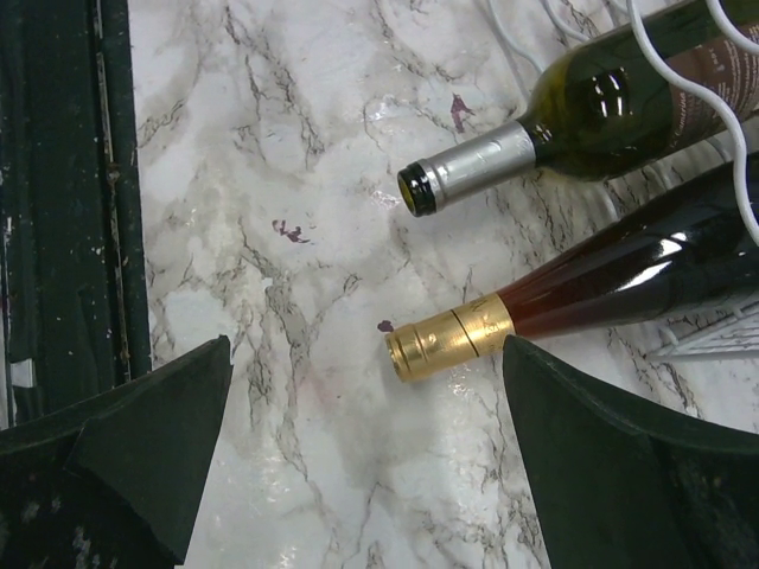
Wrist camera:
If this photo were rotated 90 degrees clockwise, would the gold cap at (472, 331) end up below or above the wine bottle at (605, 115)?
Above
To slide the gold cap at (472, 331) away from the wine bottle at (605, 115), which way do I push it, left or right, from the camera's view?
Left
